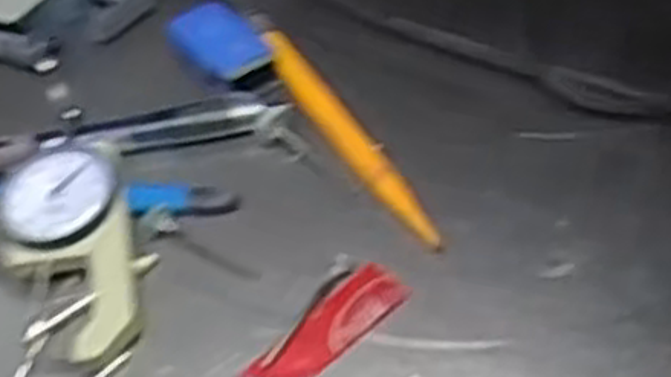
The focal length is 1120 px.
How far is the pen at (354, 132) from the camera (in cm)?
36.4
